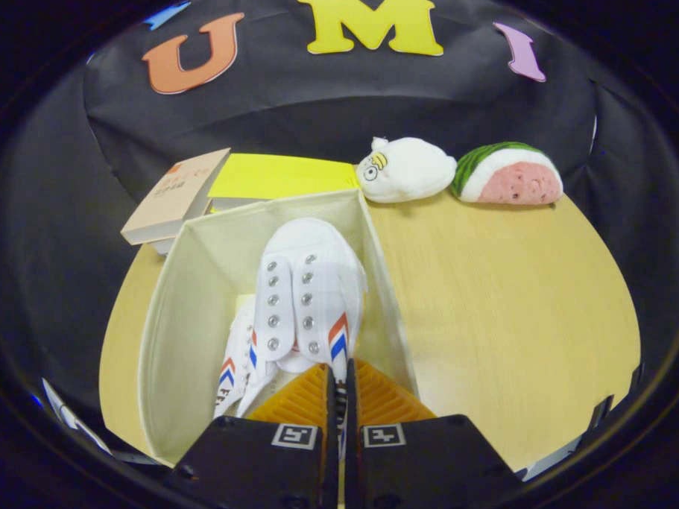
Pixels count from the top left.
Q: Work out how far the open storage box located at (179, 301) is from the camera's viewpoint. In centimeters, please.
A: 17.6 cm
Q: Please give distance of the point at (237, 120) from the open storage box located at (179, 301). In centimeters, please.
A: 56.2 cm
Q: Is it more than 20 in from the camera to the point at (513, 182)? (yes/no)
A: no
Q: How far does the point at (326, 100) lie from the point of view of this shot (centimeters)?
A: 47.2 cm
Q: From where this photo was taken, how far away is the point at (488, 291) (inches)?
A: 11.4 in
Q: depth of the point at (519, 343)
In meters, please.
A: 0.223 m
